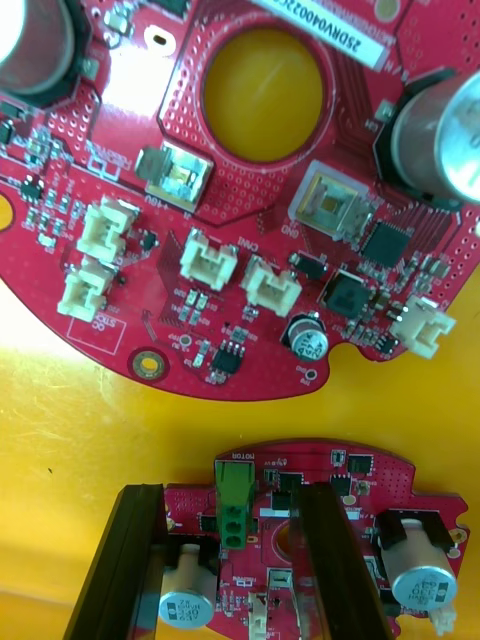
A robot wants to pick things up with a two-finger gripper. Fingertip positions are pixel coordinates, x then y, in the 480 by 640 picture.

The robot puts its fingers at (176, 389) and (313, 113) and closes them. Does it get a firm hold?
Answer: Yes

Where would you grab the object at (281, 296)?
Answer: [[205, 342], [276, 186]]

